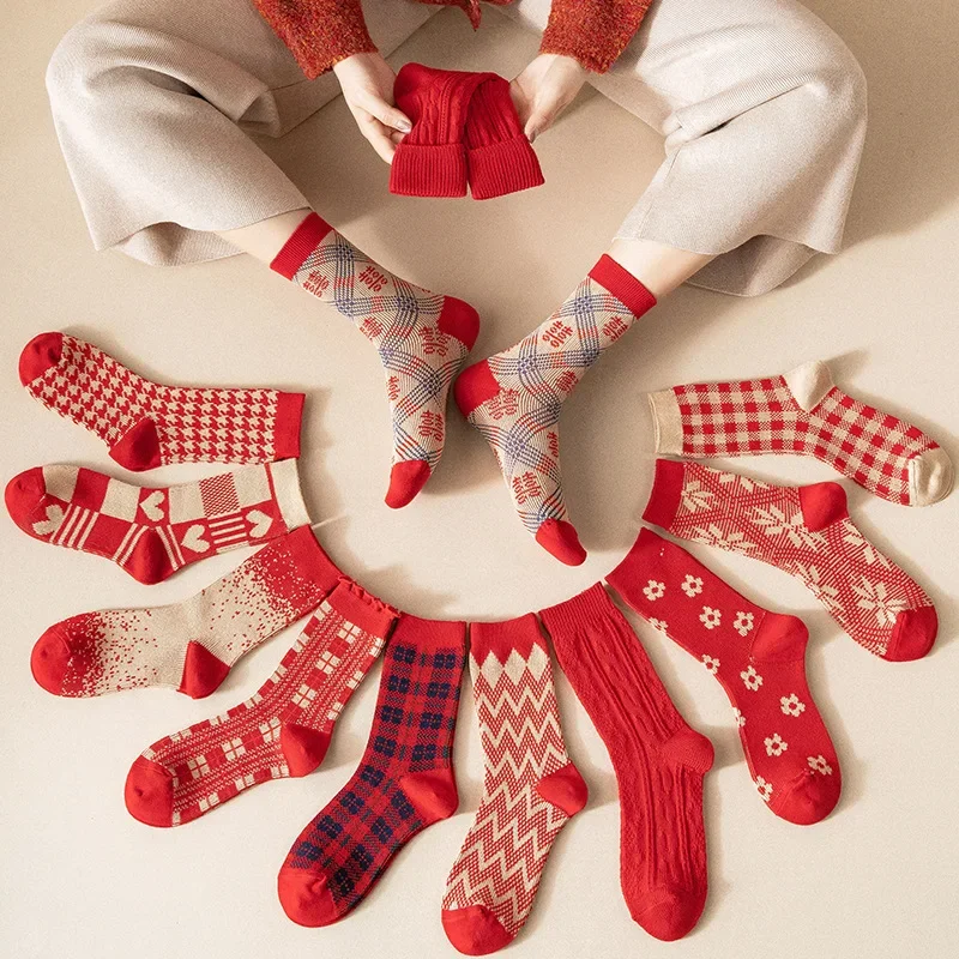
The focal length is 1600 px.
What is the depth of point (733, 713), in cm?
135.2
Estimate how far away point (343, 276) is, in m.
1.36
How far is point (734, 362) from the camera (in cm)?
142.3
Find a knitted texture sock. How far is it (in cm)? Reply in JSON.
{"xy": [640, 761], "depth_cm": 133.5}
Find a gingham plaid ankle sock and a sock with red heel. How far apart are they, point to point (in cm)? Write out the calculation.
Gingham plaid ankle sock: pixel (384, 778), depth ≈ 134.3 cm
Sock with red heel: pixel (510, 788), depth ≈ 133.2 cm
Difference in the image plane ≈ 10.6 cm
Depth difference = 134.3 − 133.2 = 1.1 cm
Distance = √(difference in the image plane² + depth difference²) = √(10.6² + 1.1²) = 10.7 cm
